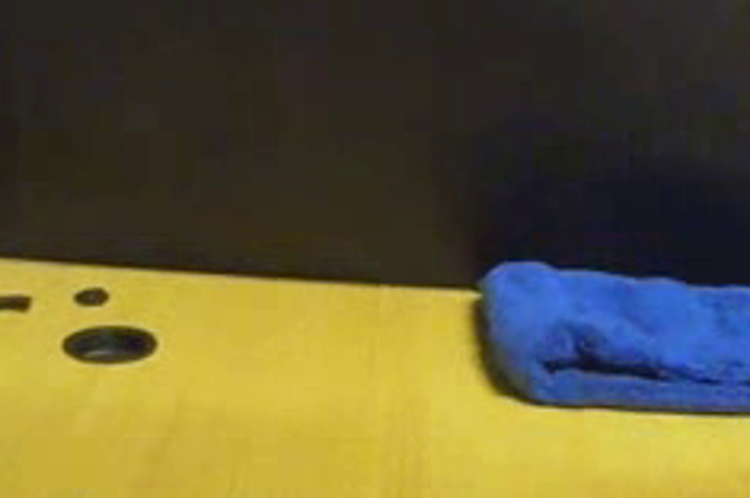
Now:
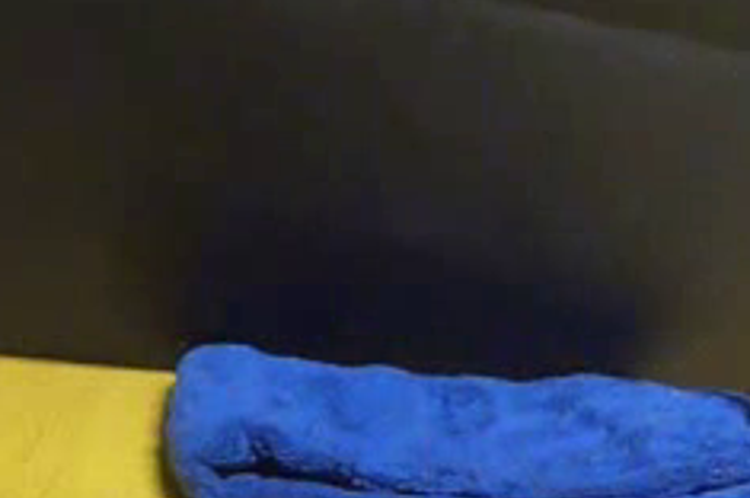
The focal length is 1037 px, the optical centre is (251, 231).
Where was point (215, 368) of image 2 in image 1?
[522, 282]
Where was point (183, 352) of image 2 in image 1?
[486, 271]
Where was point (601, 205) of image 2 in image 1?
out of view
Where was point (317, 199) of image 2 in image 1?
[615, 132]
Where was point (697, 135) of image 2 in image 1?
out of view
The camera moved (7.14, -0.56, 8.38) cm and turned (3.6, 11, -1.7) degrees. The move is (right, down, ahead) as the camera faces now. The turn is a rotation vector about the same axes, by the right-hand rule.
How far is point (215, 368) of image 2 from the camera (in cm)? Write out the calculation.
Same point in image 1: (522, 282)
Lens distortion: too large to triangulate
Estimated depth ≈ 61.1 cm
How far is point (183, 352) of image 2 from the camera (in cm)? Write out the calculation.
Same point in image 1: (486, 271)
Lens distortion: too large to triangulate
Estimated depth ≈ 64.5 cm
